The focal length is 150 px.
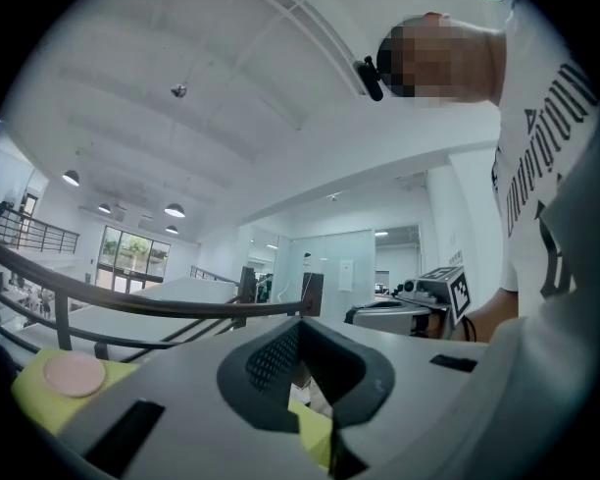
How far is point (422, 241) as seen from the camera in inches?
87.16

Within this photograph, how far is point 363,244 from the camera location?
2.969 meters

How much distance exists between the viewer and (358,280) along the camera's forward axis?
286.1cm

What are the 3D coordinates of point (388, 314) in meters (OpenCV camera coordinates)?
(0.105, 0.089, 0.149)

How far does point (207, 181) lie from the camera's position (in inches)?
142.88

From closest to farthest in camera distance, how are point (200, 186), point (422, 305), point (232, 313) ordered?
point (422, 305) < point (232, 313) < point (200, 186)

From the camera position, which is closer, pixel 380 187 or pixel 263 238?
pixel 380 187

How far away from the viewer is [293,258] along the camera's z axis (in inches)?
162.38

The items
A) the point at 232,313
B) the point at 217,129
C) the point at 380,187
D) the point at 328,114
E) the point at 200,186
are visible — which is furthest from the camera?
the point at 200,186

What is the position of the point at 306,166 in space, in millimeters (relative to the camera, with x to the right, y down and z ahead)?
(80, -958, 1802)

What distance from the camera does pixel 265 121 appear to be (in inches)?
84.45

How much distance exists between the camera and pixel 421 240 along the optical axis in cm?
223.9

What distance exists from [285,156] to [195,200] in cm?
396.7

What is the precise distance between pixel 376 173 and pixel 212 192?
14.973 feet

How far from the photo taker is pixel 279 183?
213.1cm

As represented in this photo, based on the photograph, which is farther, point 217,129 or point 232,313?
point 217,129

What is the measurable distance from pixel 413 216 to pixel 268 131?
10.563 feet

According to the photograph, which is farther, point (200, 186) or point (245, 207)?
point (200, 186)

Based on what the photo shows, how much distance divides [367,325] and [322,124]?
2.421 meters

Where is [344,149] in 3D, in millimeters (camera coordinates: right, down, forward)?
(483, -987, 1428)

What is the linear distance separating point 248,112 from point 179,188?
3599 mm

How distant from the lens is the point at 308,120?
203.9cm

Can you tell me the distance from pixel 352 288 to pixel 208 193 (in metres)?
4.877
